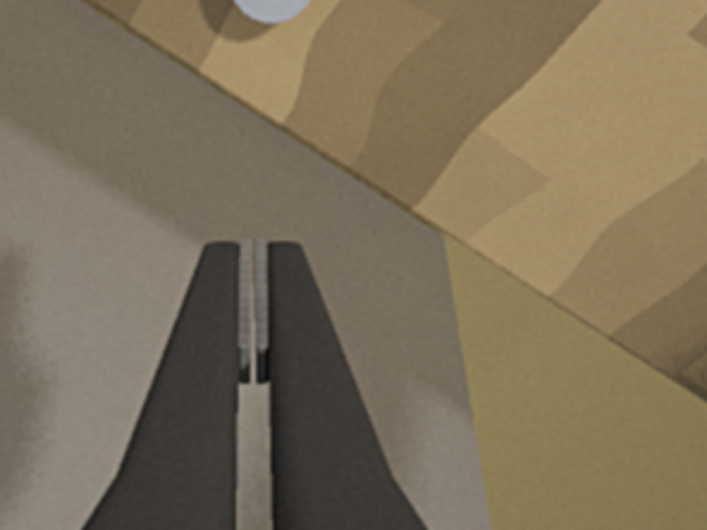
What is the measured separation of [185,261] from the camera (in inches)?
25.78

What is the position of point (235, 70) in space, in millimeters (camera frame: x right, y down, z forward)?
(-43, -70, 212)

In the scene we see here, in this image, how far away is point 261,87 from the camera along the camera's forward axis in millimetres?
215

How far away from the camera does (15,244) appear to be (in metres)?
0.52

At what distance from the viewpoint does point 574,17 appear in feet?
0.66

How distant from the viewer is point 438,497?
65.8cm

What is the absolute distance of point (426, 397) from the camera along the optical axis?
2.511 ft

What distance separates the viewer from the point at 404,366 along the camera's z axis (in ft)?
2.57

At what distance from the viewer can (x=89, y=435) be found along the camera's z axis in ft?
1.48

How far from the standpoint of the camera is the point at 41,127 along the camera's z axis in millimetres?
653
